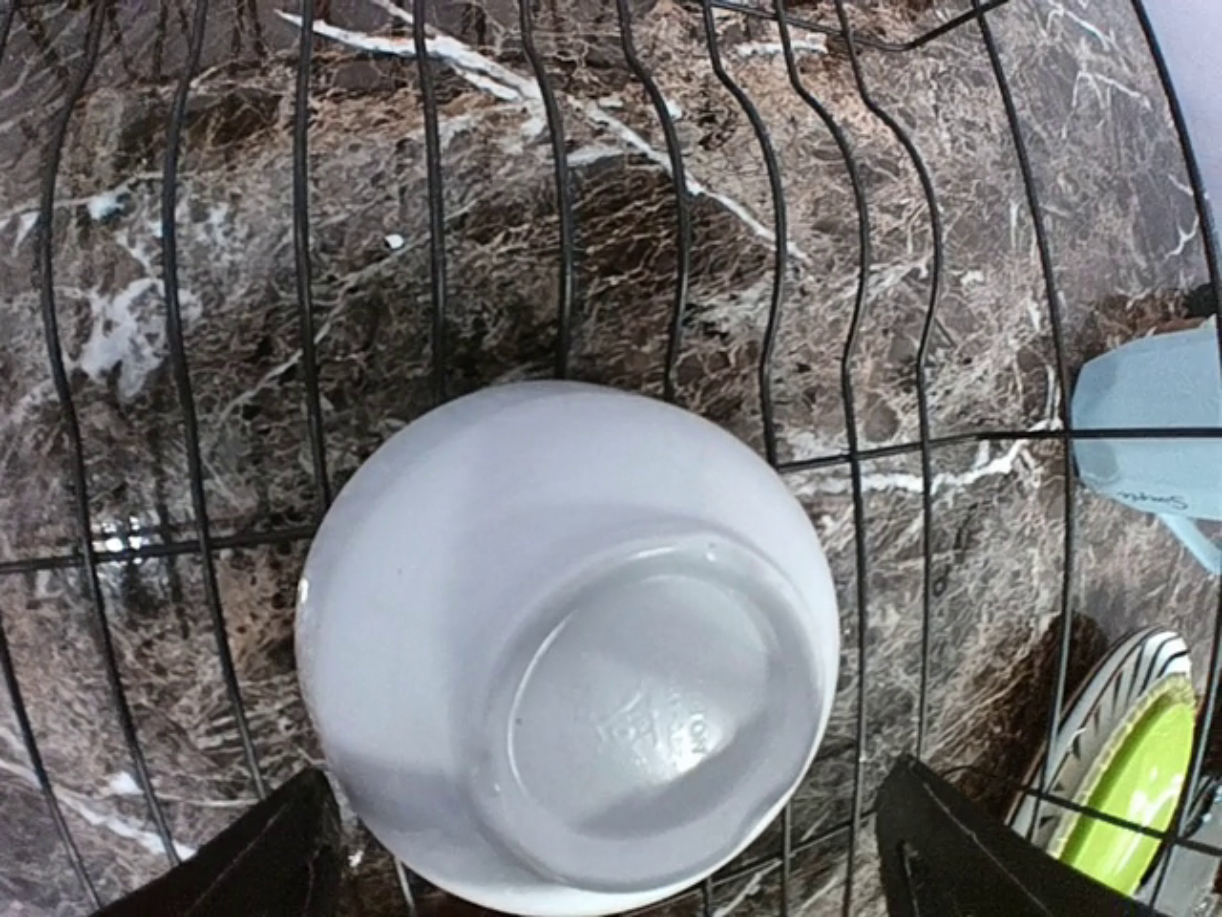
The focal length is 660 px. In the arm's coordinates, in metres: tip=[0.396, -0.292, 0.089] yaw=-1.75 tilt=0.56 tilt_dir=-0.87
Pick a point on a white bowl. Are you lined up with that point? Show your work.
White bowl: at (569, 625)
Going straight down, the gripper lands at: (611, 808)
Error right in the picture ≈ -0.006 m
Error up in the picture ≈ 0.031 m
Picture right, in the arm's axes = (cos(yaw), sin(yaw)) = (cos(-1.75), sin(-1.75)) = (-0.178, -0.984)
Picture up, in the arm's axes = (-sin(yaw), cos(yaw)) = (0.984, -0.178)
Move = error right * picture right + error up * picture up = -0.006 * (-0.178, -0.984) + 0.031 * (0.984, -0.178) = (0.032, 0.000) m
New position = tip + move = (0.396, -0.292) + (0.032, 0.000) = (0.428, -0.292) m
Distance to move = sqrt(0.032^2 + 0.000^2) = 0.032 m
Lined up (within 0.02 m)? 0.032 >= 0.02, so no
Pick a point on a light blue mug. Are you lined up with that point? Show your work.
Light blue mug: at (1159, 381)
Going straight down, the gripper lands at: (611, 808)
Error right in the picture ≈ 0.244 m
Error up in the picture ≈ 0.081 m
Picture right, in the arm's axes = (cos(yaw), sin(yaw)) = (cos(-1.75), sin(-1.75)) = (-0.178, -0.984)
Picture up, in the arm's axes = (-sin(yaw), cos(yaw)) = (0.984, -0.178)
Move = error right * picture right + error up * picture up = 0.244 * (-0.178, -0.984) + 0.081 * (0.984, -0.178) = (0.036, -0.255) m
New position = tip + move = (0.396, -0.292) + (0.036, -0.255) = (0.432, -0.547) m
Distance to move = sqrt(0.036^2 + (-0.255)^2) = 0.258 m
Lined up (within 0.02 m)? 0.258 >= 0.02, so no
